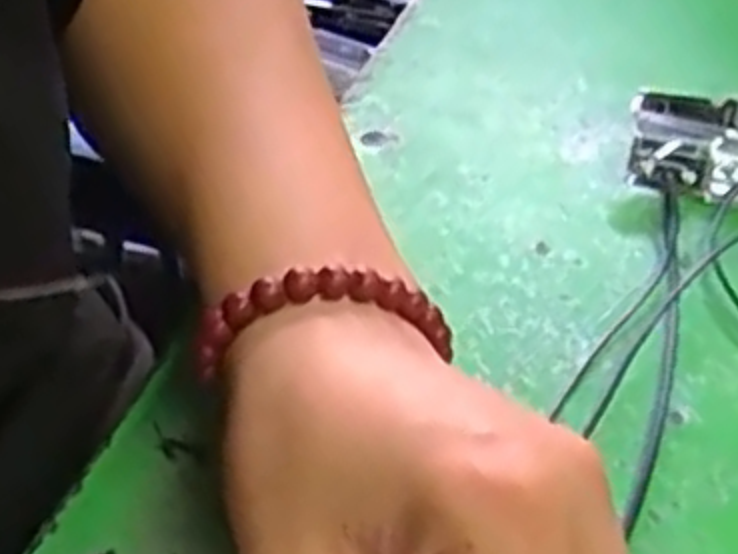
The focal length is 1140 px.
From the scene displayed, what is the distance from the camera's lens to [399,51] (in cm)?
45.7

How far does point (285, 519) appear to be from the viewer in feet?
0.75

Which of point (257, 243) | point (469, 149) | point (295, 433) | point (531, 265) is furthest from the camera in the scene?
point (469, 149)

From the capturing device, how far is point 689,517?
291 mm

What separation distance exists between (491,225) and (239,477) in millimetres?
164

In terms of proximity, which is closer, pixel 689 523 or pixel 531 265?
pixel 689 523

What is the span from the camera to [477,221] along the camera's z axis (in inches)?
14.84

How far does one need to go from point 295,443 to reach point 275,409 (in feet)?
0.04

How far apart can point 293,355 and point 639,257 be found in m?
0.16

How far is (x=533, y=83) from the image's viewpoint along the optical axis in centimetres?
45.7

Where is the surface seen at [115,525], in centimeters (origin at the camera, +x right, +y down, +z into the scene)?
(-6.4, 6.2, 28.2)

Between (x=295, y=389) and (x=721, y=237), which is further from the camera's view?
(x=721, y=237)

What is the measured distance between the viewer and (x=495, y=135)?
1.381 feet

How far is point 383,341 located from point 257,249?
3.9 cm

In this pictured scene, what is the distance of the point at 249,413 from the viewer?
244mm

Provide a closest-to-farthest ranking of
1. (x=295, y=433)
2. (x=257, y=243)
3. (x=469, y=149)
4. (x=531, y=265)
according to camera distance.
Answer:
(x=295, y=433), (x=257, y=243), (x=531, y=265), (x=469, y=149)

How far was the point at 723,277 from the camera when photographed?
35.7cm

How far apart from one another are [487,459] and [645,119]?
0.21 m

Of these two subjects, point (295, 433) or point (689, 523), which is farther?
point (689, 523)

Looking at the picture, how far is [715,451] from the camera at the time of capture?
30.7 centimetres

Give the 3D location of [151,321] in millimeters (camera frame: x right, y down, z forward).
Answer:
(-81, 16, 424)

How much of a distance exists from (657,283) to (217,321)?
0.518 feet

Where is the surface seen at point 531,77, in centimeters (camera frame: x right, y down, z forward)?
(6.4, -7.9, 46.2)
